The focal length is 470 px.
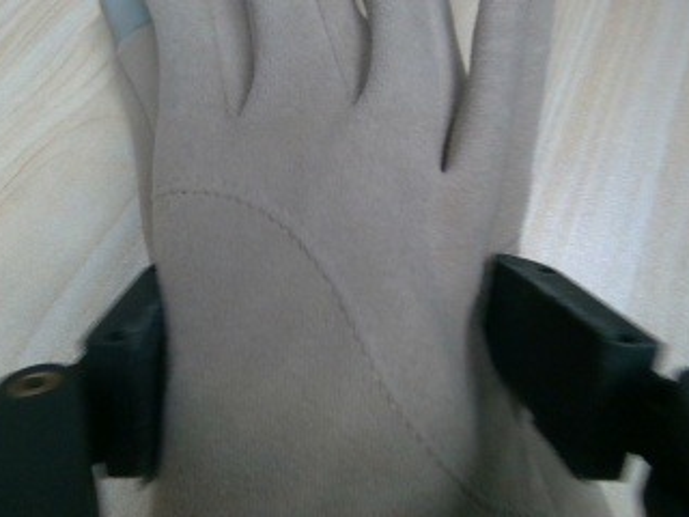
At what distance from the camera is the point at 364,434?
0.077 metres

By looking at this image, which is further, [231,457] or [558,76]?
[558,76]

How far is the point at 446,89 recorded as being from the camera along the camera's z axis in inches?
4.57

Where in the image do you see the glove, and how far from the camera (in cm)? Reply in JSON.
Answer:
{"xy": [321, 216], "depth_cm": 9.1}

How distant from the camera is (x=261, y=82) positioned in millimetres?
104

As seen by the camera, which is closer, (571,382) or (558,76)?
(571,382)

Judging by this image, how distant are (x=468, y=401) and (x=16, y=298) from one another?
10.4cm

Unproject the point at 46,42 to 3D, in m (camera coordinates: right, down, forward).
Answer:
(-0.087, -0.064, 0.129)

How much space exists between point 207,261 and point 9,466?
48 mm

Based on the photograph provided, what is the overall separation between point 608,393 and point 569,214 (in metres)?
0.074

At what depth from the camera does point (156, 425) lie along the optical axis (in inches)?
2.84

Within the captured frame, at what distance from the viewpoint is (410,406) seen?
0.262 ft

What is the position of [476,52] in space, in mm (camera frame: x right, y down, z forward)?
(33, -52, 120)

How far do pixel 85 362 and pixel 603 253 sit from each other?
126 mm

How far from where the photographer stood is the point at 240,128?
0.100 metres

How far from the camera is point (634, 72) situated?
0.152 meters

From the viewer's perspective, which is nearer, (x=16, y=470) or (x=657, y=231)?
(x=16, y=470)

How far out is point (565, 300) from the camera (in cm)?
7.8
